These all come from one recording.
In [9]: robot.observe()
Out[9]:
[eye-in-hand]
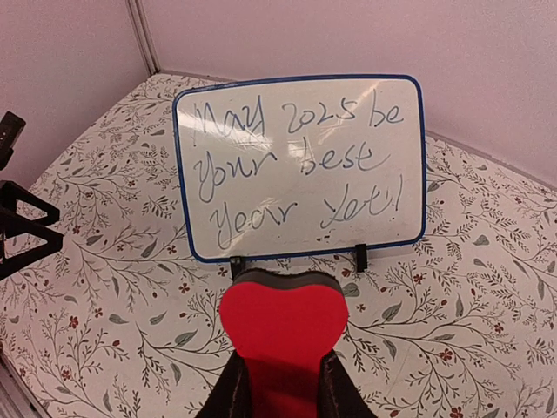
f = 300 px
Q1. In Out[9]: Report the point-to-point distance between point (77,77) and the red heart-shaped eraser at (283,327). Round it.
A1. 0.77 m.

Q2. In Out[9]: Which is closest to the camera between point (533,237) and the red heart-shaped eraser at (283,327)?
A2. The red heart-shaped eraser at (283,327).

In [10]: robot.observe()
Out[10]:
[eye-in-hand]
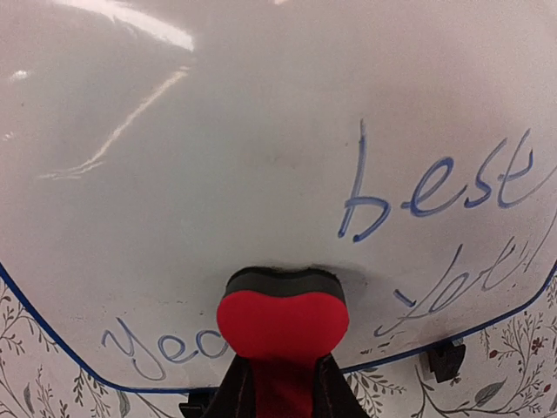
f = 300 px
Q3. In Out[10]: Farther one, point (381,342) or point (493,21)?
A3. Point (381,342).

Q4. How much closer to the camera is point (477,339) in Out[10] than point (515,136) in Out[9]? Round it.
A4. 0.27 m.

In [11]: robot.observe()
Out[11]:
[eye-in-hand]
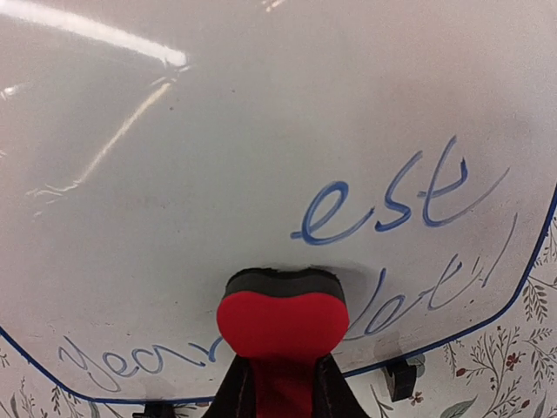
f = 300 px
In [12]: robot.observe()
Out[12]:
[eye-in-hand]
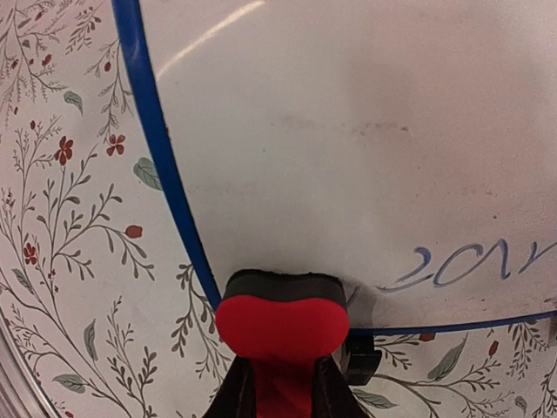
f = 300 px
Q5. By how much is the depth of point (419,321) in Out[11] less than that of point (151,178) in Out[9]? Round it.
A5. 0.35 m.

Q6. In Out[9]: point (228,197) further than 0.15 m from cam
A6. Yes.

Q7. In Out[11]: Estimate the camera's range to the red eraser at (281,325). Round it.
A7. 0.08 m.

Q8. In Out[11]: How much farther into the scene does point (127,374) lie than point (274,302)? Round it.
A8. 0.05 m.

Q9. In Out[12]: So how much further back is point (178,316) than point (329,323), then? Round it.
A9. 0.07 m.

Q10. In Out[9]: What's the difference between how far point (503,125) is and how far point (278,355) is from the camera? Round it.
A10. 0.35 m.

